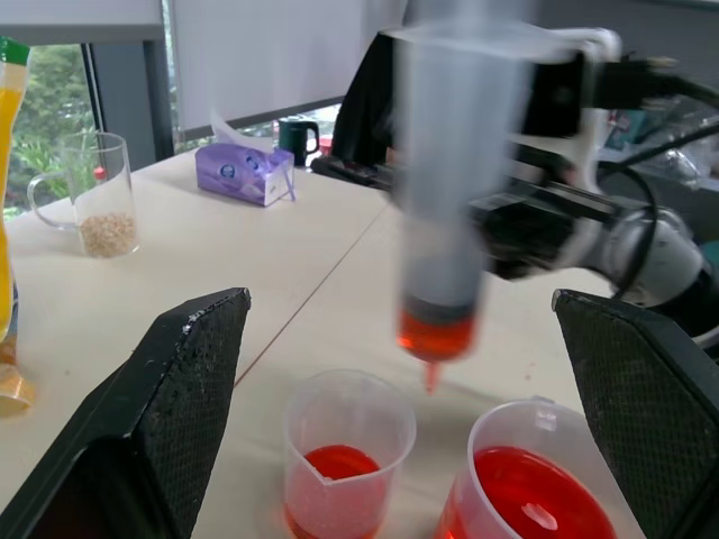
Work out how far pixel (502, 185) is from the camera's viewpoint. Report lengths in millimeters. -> 164
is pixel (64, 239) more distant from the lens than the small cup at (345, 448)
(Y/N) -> Y.
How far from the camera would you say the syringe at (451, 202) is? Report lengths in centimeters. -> 16.2
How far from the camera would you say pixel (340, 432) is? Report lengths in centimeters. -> 29.1
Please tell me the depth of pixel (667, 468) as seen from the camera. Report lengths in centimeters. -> 6.5
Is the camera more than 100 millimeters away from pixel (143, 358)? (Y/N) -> N.
